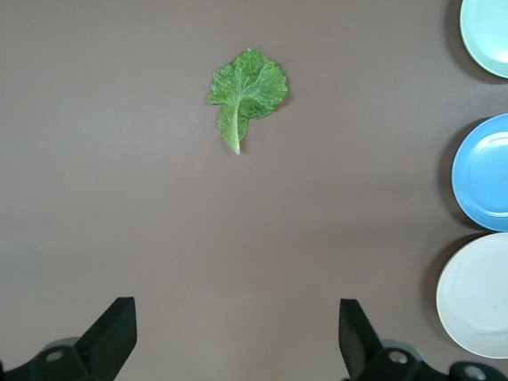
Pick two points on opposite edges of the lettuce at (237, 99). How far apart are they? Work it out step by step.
True size ≈ 13.7 cm
Edge pixels: (217, 124), (270, 60)
Size in pixels = √((270 − 217)² + (124 − 60)²) = 83 px
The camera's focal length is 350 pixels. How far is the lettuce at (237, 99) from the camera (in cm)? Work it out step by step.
Depth = focal length × true size / size in pixels = 350 × 13.7 / 83 = 57.8 cm
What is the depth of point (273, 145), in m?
0.596
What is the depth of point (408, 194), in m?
0.596
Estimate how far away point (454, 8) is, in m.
0.557
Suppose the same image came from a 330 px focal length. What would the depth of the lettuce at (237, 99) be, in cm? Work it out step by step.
Depth = focal length × true size / size in pixels = 330 × 13.7 / 83 = 54.5 cm
